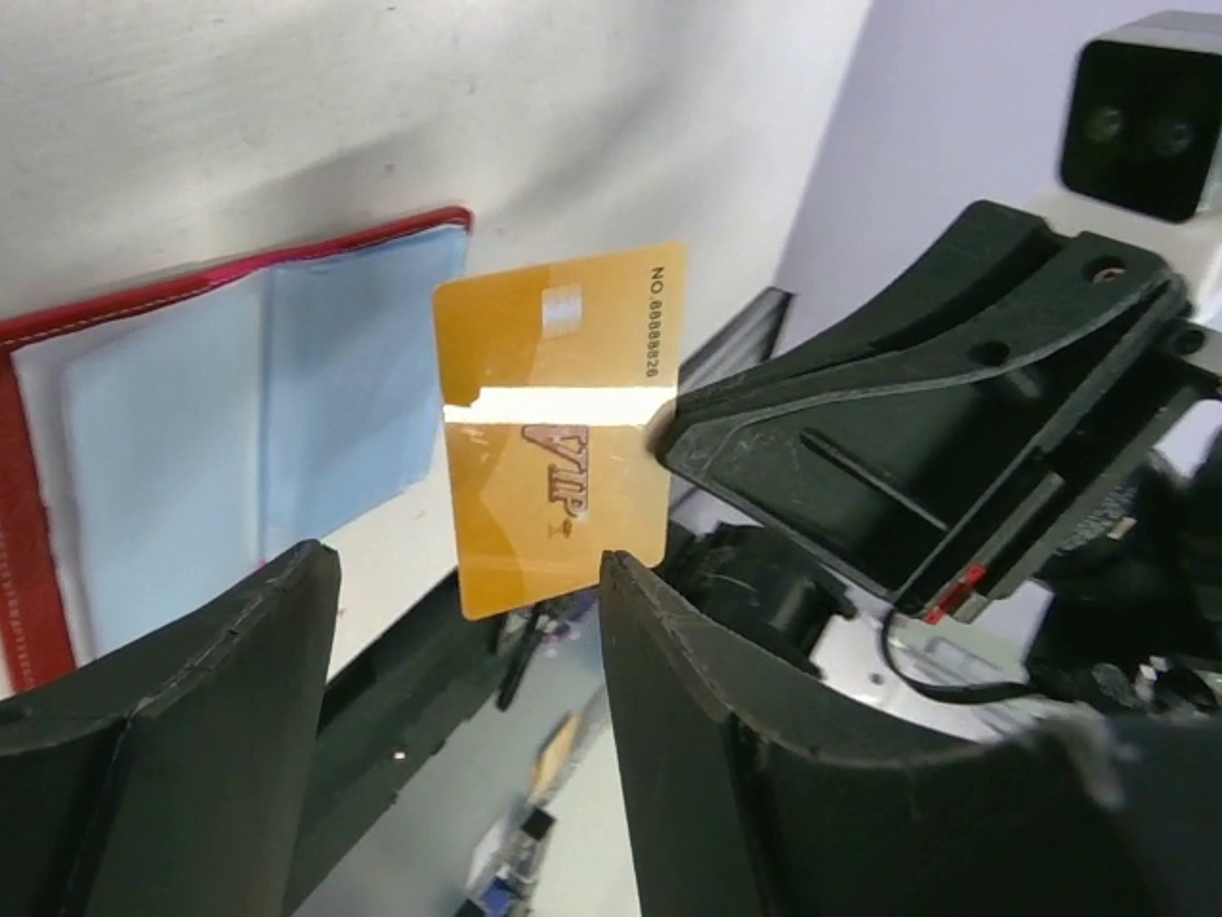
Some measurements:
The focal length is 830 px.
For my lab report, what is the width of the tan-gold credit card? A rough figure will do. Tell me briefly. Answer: The width across the tan-gold credit card works out to 0.05 meters.
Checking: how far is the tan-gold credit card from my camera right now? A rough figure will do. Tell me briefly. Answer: From the viewpoint of this photo, the tan-gold credit card is 0.17 meters away.
